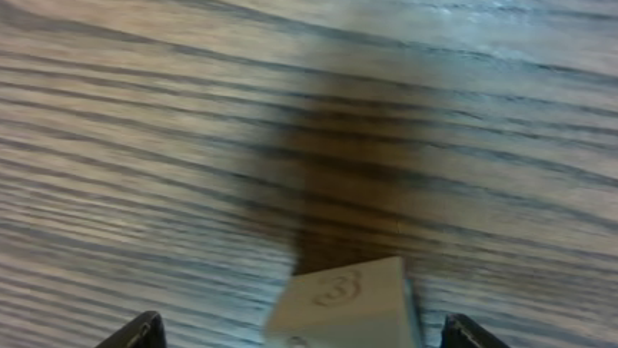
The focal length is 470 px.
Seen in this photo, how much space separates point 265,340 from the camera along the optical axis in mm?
96

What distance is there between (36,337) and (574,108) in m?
0.16

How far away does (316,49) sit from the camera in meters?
0.11

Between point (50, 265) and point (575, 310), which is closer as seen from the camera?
point (575, 310)

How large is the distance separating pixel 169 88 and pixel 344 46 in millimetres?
47

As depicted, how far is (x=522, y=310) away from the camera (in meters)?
0.12

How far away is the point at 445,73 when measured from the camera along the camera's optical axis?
11.1cm

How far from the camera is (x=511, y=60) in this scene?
0.354ft

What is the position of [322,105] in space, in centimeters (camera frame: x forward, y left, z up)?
(11.6, -0.3, 1.7)

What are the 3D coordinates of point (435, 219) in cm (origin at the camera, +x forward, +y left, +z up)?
(11.6, -3.1, -1.1)

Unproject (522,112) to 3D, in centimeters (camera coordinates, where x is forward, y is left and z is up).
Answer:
(10.9, -5.0, 1.4)

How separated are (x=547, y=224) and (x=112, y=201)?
0.11 meters

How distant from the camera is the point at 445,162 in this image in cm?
11.4

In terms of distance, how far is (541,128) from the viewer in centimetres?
10.9

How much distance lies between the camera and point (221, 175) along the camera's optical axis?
123mm

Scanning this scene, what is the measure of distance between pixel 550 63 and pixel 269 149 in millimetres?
70

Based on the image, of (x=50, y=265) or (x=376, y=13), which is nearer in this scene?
(x=376, y=13)

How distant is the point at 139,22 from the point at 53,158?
46 millimetres

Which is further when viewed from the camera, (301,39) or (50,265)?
(50,265)

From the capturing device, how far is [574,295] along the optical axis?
0.11 meters

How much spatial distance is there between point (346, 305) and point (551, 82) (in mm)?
69
